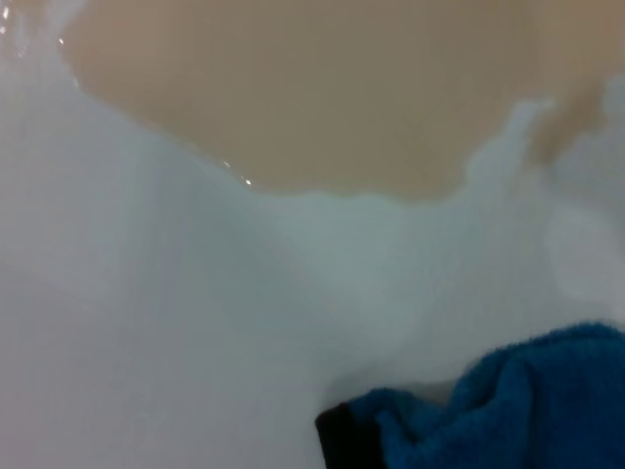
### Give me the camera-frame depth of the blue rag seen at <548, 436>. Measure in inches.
Roughly 7.4 in.

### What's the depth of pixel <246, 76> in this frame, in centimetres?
Roughly 20.9 cm.

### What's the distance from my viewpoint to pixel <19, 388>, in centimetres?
Roughly 22.3 cm.

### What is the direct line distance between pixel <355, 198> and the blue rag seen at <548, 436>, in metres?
Roughly 0.084 m.

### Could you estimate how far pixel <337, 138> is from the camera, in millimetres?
Roughly 207 mm.

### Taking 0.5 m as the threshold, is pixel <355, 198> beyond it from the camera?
No.

